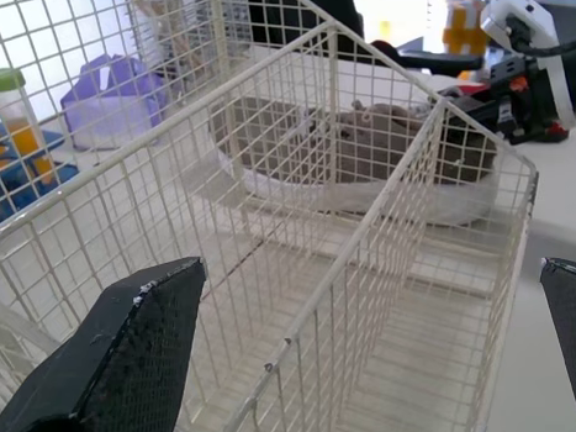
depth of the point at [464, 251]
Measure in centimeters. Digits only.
39.2
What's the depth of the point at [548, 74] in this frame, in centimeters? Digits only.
33.8
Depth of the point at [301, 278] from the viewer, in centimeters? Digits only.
37.4
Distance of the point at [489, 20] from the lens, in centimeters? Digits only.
33.2
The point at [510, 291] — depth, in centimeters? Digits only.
20.3
